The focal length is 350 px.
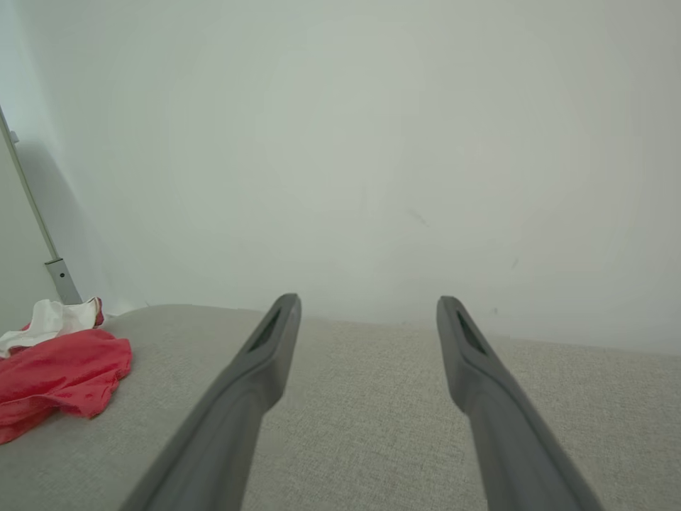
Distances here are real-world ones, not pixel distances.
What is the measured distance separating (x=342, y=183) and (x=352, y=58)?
196mm

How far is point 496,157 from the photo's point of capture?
50.8 cm

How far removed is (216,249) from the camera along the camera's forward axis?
0.866m

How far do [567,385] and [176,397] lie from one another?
0.332 m

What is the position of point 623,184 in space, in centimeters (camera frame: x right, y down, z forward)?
(38.2, -9.8, 43.8)

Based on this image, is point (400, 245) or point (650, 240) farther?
point (400, 245)

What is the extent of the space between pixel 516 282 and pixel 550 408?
0.353 m

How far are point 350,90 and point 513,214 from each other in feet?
1.087

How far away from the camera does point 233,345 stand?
0.394 metres

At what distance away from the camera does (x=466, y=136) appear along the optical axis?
1.705ft

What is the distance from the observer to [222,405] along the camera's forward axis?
72 millimetres

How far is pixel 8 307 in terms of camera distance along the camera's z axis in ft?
3.057

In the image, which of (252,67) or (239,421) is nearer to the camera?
(239,421)

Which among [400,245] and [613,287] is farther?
[400,245]

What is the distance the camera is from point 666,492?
0.156 metres

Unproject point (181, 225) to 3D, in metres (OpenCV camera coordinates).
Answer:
(-0.390, -0.072, 0.895)

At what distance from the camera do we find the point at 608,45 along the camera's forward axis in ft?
1.336

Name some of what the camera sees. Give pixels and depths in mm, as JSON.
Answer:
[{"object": "garment", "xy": [40, 384], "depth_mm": 326}]
